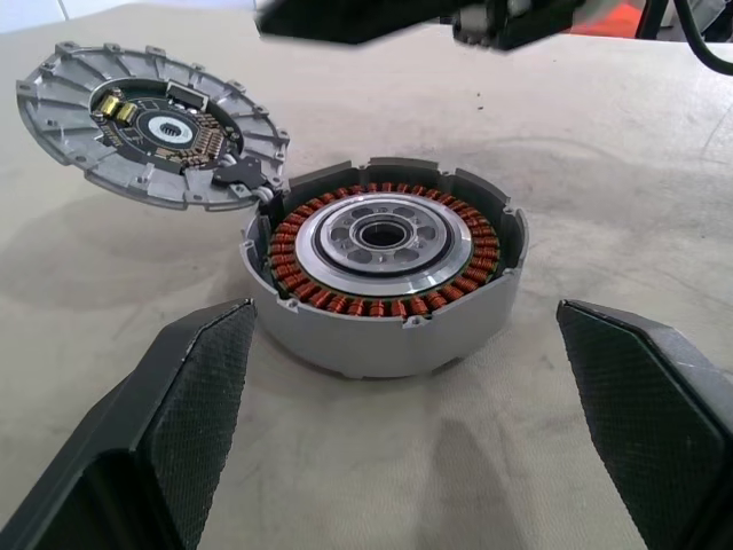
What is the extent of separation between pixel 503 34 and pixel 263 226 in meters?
0.103

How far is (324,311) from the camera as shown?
130 millimetres

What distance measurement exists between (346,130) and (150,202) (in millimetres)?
166

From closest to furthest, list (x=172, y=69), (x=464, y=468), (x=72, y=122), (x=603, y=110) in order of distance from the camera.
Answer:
(x=464, y=468)
(x=72, y=122)
(x=172, y=69)
(x=603, y=110)

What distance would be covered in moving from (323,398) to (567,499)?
0.224ft

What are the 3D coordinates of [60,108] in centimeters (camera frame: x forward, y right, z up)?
(13.8, -9.6, 5.3)

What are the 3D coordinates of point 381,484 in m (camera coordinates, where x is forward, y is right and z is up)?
(0.111, 0.004, -0.052)

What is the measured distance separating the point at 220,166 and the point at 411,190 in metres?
0.073

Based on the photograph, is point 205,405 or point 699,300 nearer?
point 205,405

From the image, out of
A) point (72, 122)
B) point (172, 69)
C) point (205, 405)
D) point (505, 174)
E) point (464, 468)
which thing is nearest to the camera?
point (205, 405)

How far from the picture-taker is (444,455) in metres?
0.116

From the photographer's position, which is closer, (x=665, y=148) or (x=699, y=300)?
(x=699, y=300)

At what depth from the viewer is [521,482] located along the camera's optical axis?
110 millimetres

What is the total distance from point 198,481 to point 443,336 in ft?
0.245

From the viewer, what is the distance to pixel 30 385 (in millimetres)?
134

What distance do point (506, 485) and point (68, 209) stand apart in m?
0.222

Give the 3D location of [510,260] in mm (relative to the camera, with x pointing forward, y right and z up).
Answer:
(149, 48, 6)

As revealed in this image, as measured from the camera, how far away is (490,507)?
0.347 feet

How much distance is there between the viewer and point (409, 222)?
0.157 metres

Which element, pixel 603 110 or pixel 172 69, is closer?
pixel 172 69

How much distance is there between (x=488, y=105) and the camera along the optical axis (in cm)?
30.6

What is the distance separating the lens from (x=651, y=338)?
0.234 feet

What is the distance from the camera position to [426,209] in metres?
0.165
